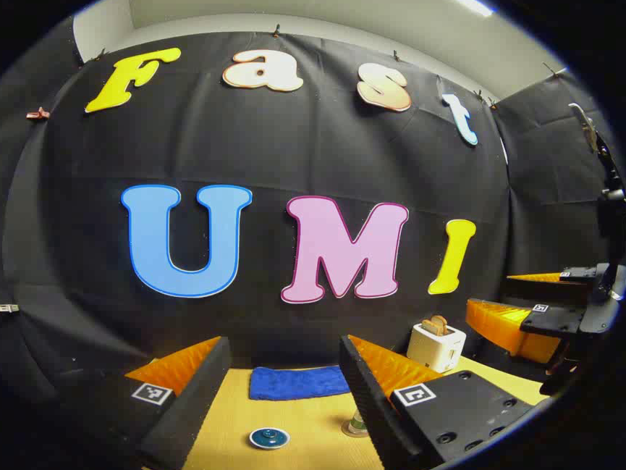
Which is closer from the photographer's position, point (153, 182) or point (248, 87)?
point (153, 182)

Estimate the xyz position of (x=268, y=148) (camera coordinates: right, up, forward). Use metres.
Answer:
(-0.110, 0.254, 0.543)

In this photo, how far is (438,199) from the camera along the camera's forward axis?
0.668 metres

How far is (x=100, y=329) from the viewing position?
16.99 inches

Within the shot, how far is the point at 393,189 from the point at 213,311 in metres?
0.635

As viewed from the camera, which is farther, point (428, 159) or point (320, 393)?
point (428, 159)

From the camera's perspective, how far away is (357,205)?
1.990 ft

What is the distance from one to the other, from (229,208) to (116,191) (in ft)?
1.023

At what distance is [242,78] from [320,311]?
815 millimetres

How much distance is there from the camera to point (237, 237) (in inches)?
20.89

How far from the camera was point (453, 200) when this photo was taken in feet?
2.233

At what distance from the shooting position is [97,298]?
41.7 centimetres

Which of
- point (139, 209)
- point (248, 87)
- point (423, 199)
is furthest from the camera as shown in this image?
point (423, 199)

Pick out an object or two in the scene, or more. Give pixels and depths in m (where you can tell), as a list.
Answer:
- teacup [270,438]
- white toaster [436,345]: 0.558 m
- wooden table [316,461]
- bottle [356,423]
- blue cloth [298,384]: 0.567 m

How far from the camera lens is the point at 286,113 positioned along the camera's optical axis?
0.560m

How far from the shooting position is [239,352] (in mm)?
593

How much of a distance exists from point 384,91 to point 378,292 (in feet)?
2.500

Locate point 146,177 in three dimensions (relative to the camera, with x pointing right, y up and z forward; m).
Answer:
(-0.404, 0.164, 0.439)
